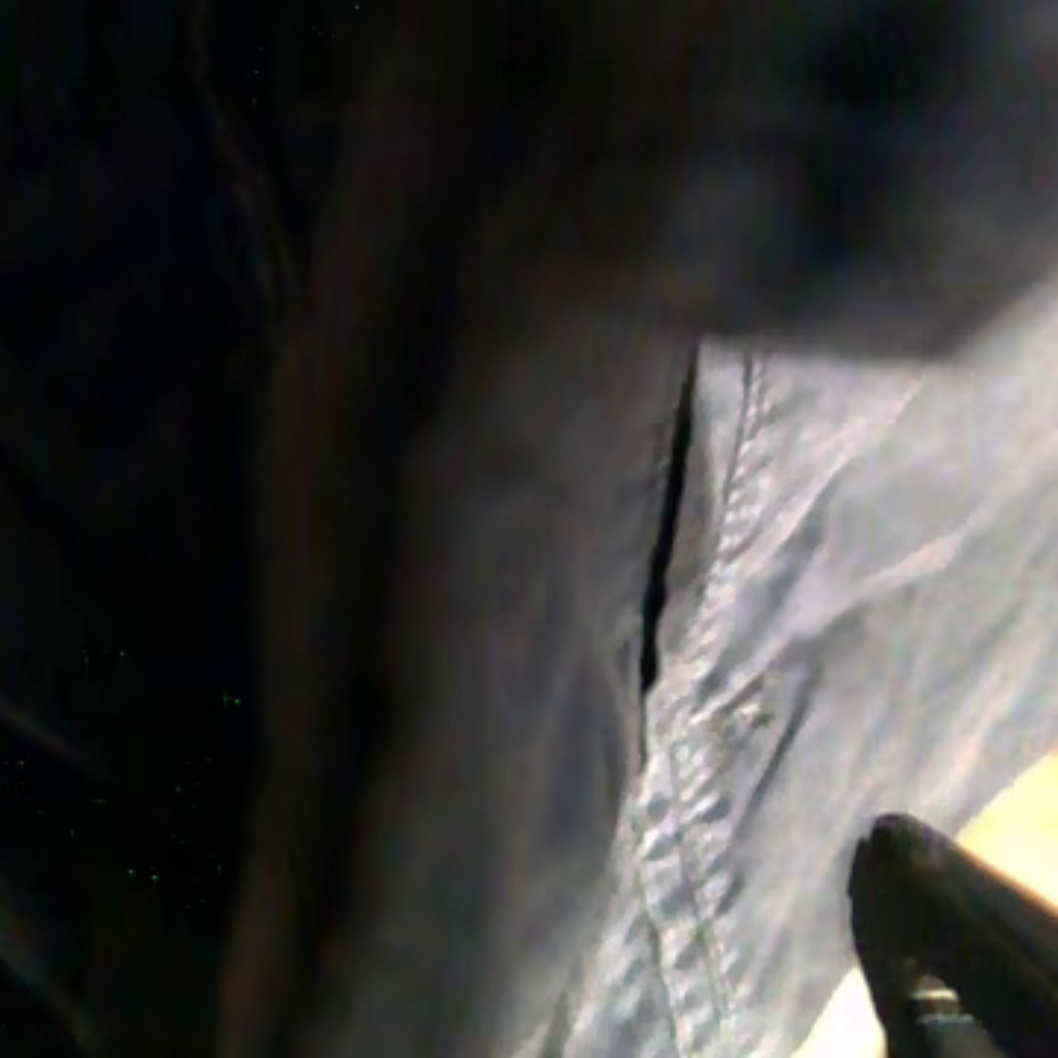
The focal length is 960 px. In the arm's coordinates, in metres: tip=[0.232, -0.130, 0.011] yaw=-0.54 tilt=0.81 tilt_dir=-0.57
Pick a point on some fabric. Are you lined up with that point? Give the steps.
Fabric: at (339, 486)
Where the gripper would land if lowered vertically: (356, 760)
Offset right in the image ≈ -0.004 m
Offset up in the image ≈ 0.038 m
Image right, in the arm's axes = (cos(yaw), sin(yaw)) = (cos(-0.54), sin(-0.54)) = (0.858, -0.514)
Image up, in the arm's axes = (-sin(yaw), cos(yaw)) = (0.514, 0.858)
Move = offset right × image right + offset up × image up = -0.004 × (0.858, -0.514) + 0.038 × (0.514, 0.858) = (0.016, 0.035) m
New position = tip + move = (0.232, -0.130) + (0.016, 0.035) = (0.248, -0.095) m
Distance to move = √(0.016² + 0.035²) = 0.038 m
Lined up (within 0.02 m)? 0.038 ≥ 0.02, so no
